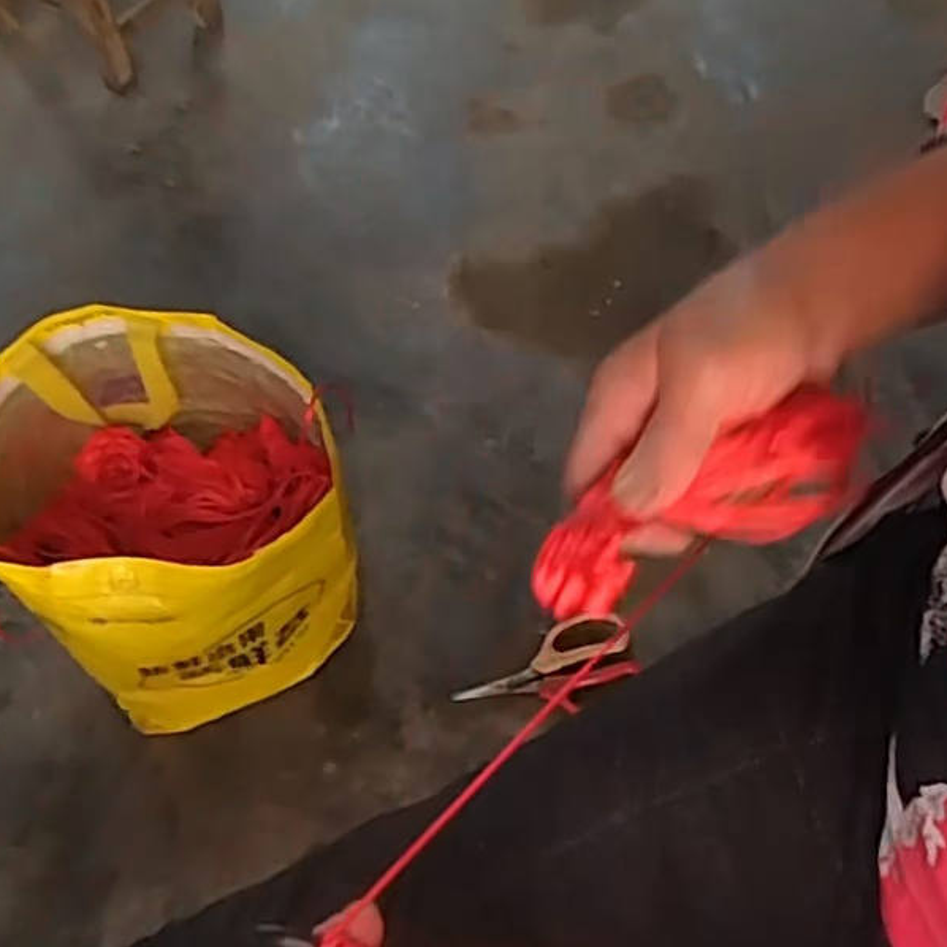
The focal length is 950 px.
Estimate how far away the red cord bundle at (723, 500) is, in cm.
33.7
